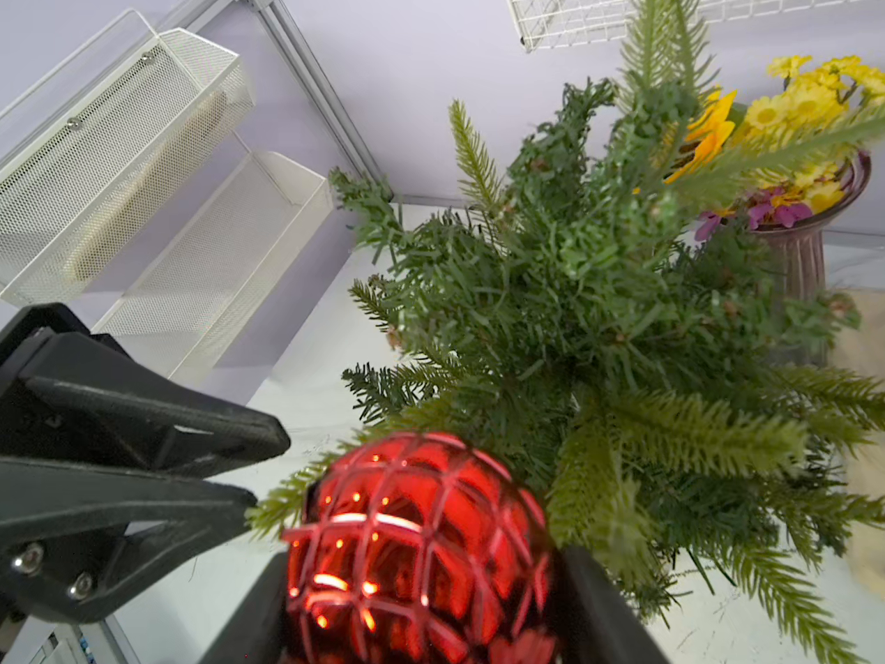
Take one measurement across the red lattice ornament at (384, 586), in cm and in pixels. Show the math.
True size ≈ 4.1 cm
Edge pixels: (289, 589), (551, 582)
Size in pixels = √((551 − 289)² + (589 − 582)²) = 262 px
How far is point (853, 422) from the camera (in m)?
0.191
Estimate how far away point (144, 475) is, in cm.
13.3
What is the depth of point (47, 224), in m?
0.511
